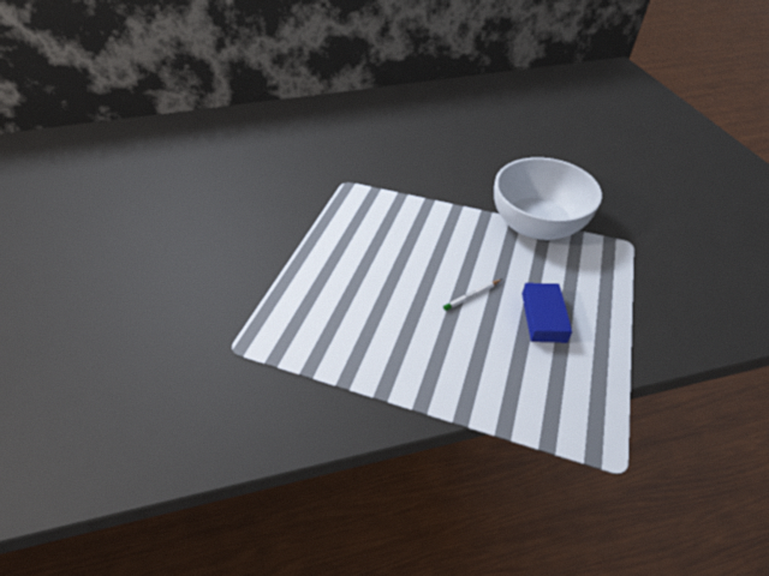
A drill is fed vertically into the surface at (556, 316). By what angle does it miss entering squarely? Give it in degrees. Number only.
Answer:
0
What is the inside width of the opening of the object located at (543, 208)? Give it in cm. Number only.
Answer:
14.3
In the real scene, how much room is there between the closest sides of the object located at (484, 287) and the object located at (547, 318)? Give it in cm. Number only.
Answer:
3.2
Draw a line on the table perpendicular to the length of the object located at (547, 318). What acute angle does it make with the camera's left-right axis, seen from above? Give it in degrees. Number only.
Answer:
3
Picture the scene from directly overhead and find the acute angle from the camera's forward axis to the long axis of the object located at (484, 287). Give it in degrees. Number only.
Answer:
59
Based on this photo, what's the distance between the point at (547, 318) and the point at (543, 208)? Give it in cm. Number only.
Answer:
24.1
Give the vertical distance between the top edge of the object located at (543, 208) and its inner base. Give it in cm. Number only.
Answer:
5.7
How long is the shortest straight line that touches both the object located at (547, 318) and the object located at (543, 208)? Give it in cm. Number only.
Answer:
8.4
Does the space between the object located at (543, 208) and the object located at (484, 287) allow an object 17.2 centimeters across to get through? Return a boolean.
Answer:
False
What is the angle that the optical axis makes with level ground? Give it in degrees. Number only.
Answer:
48
